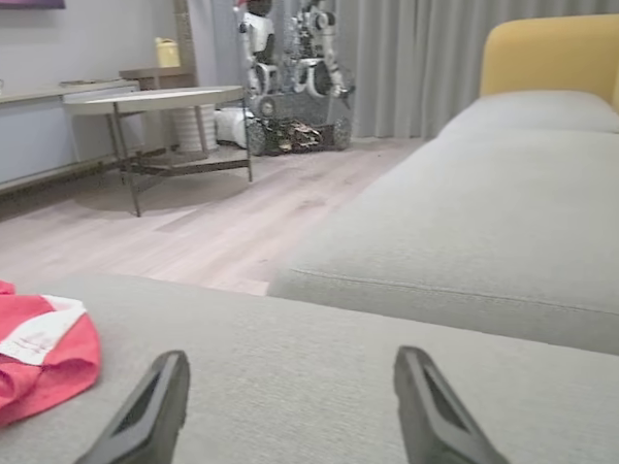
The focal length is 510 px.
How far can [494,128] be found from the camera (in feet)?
4.856

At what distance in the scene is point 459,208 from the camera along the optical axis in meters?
0.753

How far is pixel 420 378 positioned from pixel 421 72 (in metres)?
3.824

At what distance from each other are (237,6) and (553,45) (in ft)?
7.018

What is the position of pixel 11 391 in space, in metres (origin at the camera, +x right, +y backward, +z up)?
(-0.195, -0.311, -0.103)

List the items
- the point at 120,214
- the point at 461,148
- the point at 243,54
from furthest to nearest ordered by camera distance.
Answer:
the point at 243,54 → the point at 120,214 → the point at 461,148

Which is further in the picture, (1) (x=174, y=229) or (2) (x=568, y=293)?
(1) (x=174, y=229)

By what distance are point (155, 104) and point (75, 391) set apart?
1990 millimetres

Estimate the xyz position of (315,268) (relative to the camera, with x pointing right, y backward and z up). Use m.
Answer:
(0.007, -0.661, -0.048)

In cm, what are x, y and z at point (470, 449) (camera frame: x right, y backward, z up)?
(2.5, -7.6, -3.4)

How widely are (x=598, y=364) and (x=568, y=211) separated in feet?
1.335

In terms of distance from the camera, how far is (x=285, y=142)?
11.247ft

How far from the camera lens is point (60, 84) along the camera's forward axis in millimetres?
2843

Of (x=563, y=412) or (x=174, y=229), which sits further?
(x=174, y=229)

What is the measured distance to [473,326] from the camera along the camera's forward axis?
56.6 centimetres

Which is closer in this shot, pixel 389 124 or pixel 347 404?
pixel 347 404

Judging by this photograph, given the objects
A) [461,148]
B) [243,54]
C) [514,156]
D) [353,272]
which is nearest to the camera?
[353,272]

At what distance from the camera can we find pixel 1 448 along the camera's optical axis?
0.931 ft

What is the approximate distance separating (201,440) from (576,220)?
1.951 feet

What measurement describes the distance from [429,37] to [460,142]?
259.6cm

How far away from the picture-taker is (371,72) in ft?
12.505

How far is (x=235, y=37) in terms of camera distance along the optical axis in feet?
13.312

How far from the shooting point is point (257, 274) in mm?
1514
